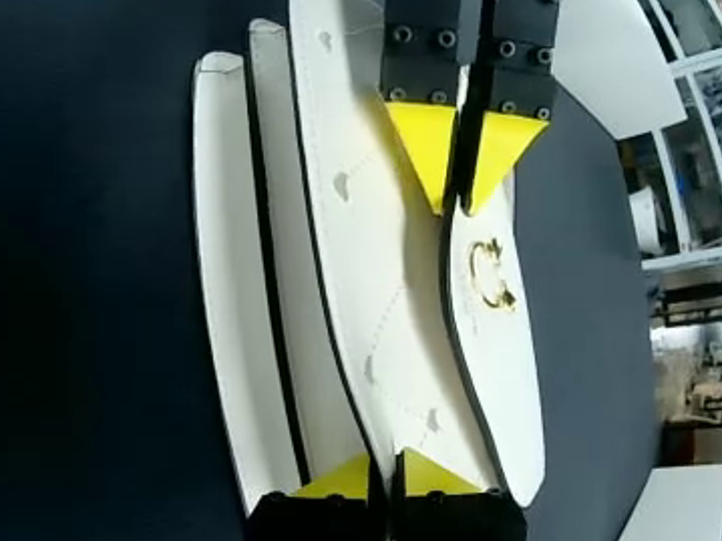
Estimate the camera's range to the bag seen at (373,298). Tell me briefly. Approximately 11.2 cm.
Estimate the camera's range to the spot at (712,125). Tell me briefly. Approximately 177.2 cm.
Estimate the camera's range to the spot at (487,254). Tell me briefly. Approximately 15.7 cm.
